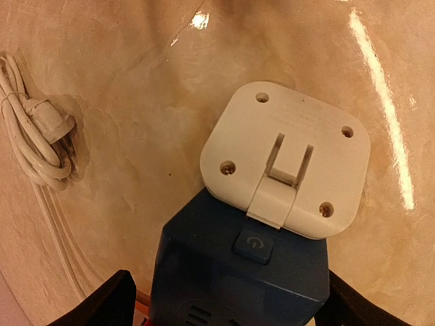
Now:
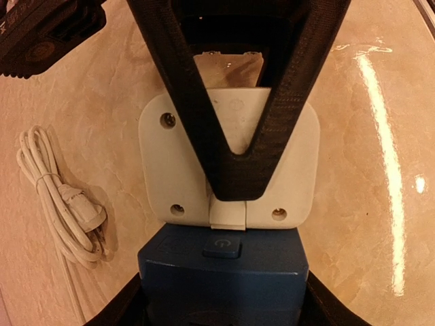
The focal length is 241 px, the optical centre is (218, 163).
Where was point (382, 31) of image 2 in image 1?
out of view
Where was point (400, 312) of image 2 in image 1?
out of view
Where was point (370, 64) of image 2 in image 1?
out of view
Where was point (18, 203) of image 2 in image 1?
out of view
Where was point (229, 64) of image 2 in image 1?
out of view
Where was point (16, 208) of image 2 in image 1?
out of view
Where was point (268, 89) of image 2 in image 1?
on the gripper
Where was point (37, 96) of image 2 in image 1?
out of view
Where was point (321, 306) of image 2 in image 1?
on the gripper
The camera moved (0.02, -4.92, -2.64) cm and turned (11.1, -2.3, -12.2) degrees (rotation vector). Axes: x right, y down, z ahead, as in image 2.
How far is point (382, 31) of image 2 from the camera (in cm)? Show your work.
Match in image 1: out of view, so can't triangulate
Estimated depth ≈ 12.7 cm
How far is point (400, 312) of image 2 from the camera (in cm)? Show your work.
Match in image 1: out of view, so can't triangulate
Estimated depth ≈ 10.9 cm
